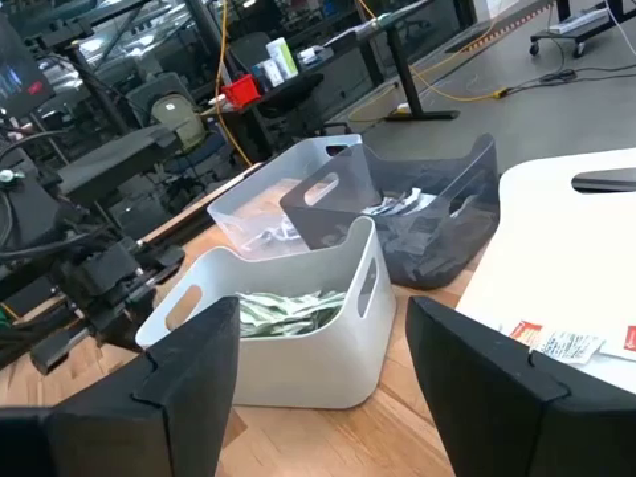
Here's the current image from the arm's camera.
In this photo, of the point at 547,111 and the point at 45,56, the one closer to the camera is the point at 45,56.
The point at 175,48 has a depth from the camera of 12.0 feet.
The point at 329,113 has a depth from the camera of 15.0 feet.
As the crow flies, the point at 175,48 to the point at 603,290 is 13.2 feet.
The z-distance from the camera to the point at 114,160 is 3.5 feet.
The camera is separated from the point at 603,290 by 1.0 feet.
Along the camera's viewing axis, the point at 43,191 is 1.3 feet out.
